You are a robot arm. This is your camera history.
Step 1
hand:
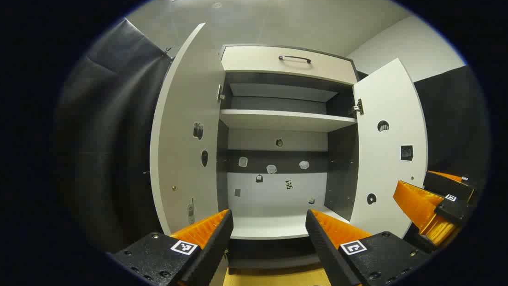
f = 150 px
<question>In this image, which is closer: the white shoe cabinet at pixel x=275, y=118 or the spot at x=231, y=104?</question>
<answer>the white shoe cabinet at pixel x=275, y=118</answer>
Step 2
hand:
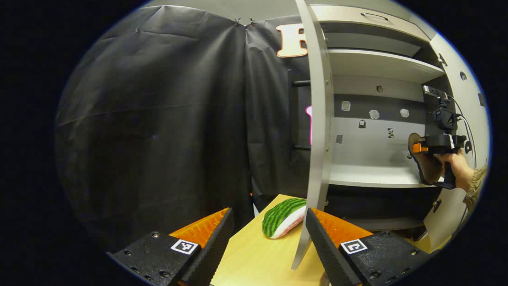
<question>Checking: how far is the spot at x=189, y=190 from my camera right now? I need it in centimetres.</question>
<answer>about 50.9 centimetres</answer>
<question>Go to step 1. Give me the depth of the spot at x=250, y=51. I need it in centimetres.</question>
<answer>about 42.8 centimetres</answer>
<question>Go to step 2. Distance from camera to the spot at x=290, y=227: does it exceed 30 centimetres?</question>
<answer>yes</answer>
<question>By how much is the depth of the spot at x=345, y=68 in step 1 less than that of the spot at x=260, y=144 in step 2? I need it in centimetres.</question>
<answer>34.5 centimetres</answer>
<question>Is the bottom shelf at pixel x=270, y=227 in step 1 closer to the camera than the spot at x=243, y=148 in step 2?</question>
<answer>yes</answer>
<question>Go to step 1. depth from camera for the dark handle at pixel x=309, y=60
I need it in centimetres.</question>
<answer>about 41.1 centimetres</answer>
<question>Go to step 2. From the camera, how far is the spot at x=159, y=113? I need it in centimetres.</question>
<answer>about 42.7 centimetres</answer>
